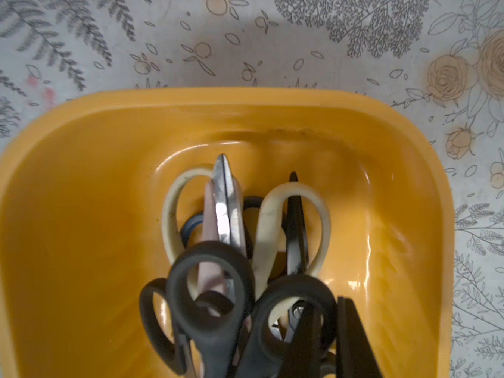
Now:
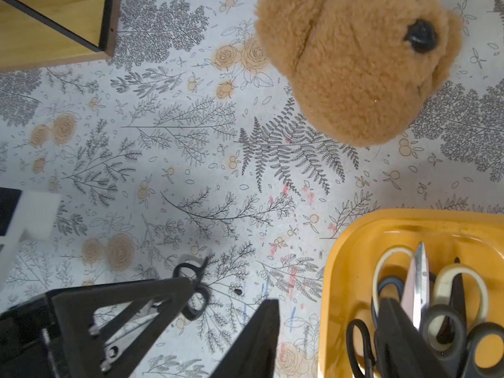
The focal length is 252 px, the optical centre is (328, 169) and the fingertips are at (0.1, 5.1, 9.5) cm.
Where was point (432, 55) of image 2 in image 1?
out of view
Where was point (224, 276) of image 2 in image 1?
out of view
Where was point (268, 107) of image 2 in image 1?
out of view
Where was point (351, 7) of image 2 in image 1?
out of view
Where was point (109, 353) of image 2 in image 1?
out of view
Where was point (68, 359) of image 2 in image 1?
out of view
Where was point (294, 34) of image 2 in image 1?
out of view
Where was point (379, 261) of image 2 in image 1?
[170, 190]
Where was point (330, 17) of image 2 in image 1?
out of view
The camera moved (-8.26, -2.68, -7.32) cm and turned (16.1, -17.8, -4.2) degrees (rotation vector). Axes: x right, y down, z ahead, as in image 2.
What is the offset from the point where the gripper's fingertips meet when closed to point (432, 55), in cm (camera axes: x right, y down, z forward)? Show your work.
Match in image 1: out of view, so can't triangulate
Depth ≈ 15.5 cm
Right of the camera ≈ 6.4 cm
Down from the camera ≈ -6.5 cm
From the fingertips = (right, down, depth) - fingertips = (6.4, -6.5, 15.5) - (0.1, 5.1, 9.5) = (6.3, -11.6, 6.0) cm
Between the fingers? no
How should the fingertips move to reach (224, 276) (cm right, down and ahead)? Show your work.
Match in image 1: out of view, so can't triangulate
Depth ≈ 25.9 cm
Right of the camera ≈ -10.7 cm
Down from the camera ≈ 10.4 cm
From the fingertips = (right, down, depth) - fingertips = (-10.7, 10.4, 25.9) - (0.1, 5.1, 9.5) = (-10.8, 5.3, 16.4) cm
Between the fingers? no
